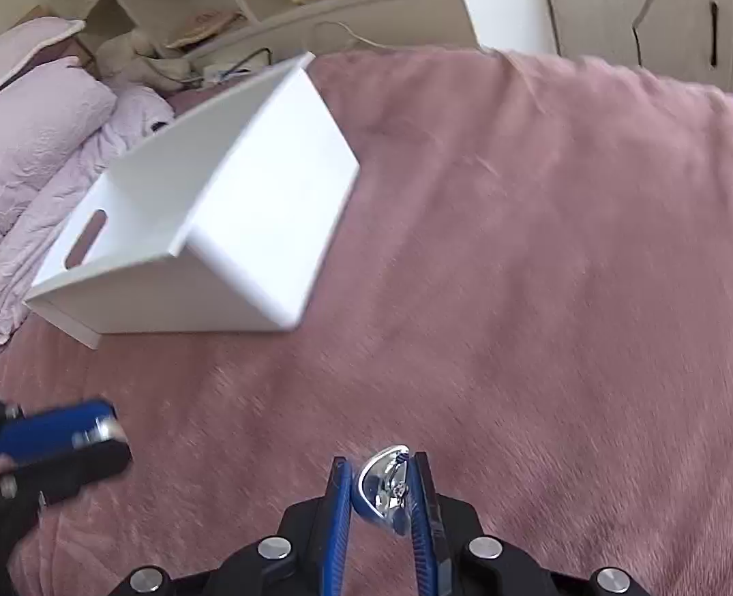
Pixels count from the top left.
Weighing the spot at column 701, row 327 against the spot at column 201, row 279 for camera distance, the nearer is the spot at column 701, row 327.
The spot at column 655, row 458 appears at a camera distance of 5.1 inches.
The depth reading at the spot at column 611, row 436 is 5.7 inches.
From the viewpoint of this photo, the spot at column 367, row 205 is 11.3 inches away.
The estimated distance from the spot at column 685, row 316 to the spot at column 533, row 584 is 6.2 inches.
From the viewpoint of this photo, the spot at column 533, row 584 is 2.3 inches away.
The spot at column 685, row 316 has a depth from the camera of 6.0 inches.
